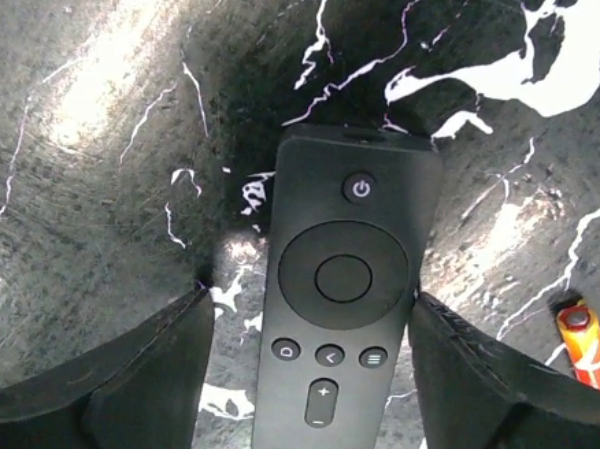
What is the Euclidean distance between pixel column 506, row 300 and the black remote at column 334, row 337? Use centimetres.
5.3 centimeters
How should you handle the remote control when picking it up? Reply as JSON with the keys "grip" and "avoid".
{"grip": "close the fingers gently on the two long sides of the body", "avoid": "pressing the buttons on the front face"}
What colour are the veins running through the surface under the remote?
The veins are white.
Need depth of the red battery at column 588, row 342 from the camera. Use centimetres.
14.8 centimeters
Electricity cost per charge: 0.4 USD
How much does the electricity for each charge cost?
Each charge costs 0.4 USD in electricity.
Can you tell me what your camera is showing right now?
A remote control lies on a dark, white-veined marble-like surface between two gripper fingers, with part of a small, brightly coloured object at the right edge.
